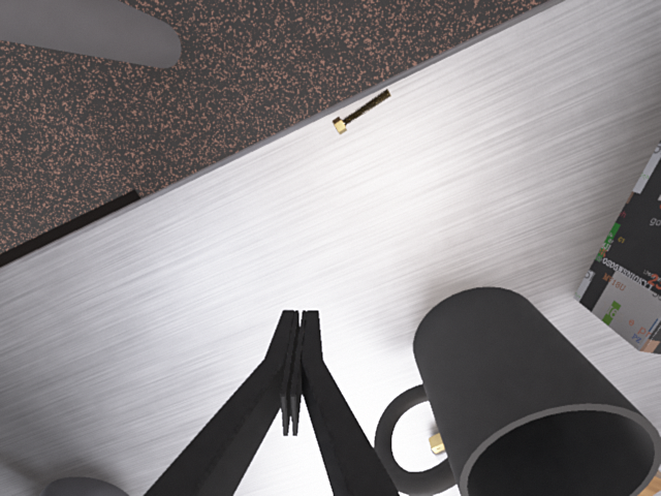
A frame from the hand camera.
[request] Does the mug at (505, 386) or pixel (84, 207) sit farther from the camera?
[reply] Pixel (84, 207) lies farther out.
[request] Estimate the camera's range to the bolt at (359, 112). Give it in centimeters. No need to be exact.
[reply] About 15 cm.
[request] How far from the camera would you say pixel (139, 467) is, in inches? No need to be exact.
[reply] Maybe 10 in.
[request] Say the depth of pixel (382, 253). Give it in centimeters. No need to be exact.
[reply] It's roughly 18 cm from the lens.
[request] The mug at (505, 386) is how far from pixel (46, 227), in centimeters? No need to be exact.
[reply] Just about 112 cm.
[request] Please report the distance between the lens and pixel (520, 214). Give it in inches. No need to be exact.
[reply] Depth: 7 in.
